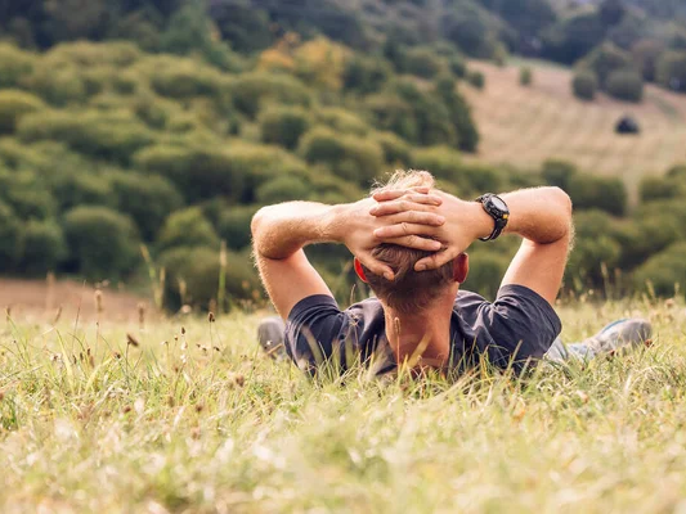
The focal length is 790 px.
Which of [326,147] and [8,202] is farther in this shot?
[326,147]

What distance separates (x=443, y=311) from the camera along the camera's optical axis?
111 inches

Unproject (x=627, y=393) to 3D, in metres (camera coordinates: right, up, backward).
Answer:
(0.87, -0.42, -2.38)

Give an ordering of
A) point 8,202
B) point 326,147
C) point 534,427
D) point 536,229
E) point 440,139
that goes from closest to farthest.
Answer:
point 534,427, point 536,229, point 8,202, point 326,147, point 440,139

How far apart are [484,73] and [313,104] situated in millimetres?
32212

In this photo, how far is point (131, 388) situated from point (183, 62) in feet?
170

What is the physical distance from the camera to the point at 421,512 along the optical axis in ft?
5.18

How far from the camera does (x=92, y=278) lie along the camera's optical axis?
25939mm

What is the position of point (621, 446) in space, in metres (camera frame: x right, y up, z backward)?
(0.70, -0.48, -1.95)

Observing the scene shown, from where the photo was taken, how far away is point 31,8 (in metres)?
56.1

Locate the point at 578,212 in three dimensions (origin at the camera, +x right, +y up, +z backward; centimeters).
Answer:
(1223, 231, -4052)

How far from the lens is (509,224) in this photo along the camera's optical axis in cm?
289

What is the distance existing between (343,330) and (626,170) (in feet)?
172

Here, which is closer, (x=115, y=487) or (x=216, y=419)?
(x=115, y=487)

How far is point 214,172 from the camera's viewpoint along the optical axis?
34.8 metres

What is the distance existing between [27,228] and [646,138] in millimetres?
48499

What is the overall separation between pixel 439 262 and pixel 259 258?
2.82 feet

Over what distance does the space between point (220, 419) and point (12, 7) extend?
60.0 meters

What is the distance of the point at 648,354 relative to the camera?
3.01m

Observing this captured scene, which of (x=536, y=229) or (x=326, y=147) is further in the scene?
(x=326, y=147)

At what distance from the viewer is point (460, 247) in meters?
2.70

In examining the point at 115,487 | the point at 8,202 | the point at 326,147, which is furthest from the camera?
the point at 326,147

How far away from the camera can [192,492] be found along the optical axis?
1.81 m
